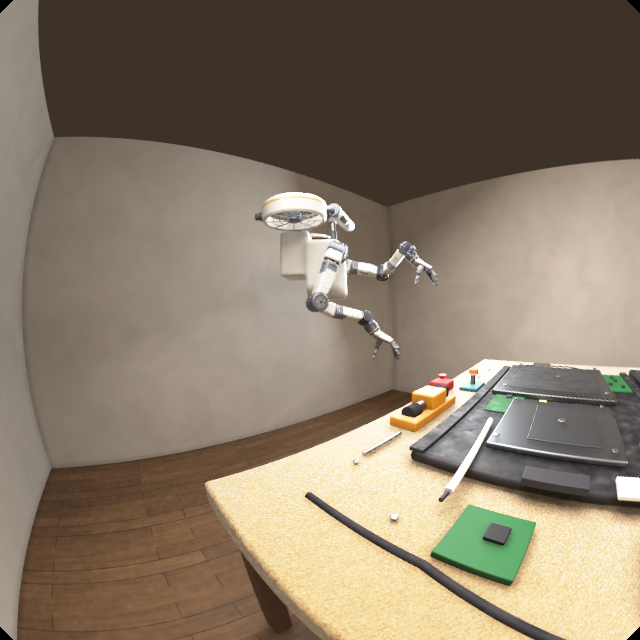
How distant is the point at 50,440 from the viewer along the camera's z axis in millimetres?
1101

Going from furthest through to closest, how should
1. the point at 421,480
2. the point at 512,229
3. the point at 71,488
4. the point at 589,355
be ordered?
the point at 512,229 > the point at 589,355 > the point at 71,488 > the point at 421,480

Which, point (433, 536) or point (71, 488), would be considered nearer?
point (433, 536)

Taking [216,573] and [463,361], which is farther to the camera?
[463,361]

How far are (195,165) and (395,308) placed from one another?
2.92 meters

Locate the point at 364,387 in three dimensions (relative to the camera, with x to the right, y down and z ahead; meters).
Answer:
(0.551, 0.836, 3.207)

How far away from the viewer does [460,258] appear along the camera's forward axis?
275.6cm

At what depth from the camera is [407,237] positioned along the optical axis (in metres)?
3.30

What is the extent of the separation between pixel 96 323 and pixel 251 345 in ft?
4.29

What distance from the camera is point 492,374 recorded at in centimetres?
125.7

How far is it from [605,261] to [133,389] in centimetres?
425.2

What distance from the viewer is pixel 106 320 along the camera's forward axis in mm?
1485

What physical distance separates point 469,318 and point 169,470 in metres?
3.24

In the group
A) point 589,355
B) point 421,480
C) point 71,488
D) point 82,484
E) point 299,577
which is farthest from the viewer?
point 589,355

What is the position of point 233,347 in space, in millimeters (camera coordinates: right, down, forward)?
(-724, 230, 2150)

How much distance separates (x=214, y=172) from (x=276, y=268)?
106.7cm

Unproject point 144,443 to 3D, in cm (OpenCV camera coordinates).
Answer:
(-137.3, 96.7, 162.0)

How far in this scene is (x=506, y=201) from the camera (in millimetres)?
2225

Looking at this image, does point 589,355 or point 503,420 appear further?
point 589,355

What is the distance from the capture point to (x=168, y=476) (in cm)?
143.9

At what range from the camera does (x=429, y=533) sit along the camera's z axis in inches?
12.44

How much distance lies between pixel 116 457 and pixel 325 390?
7.033 ft

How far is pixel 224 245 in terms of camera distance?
6.827 feet
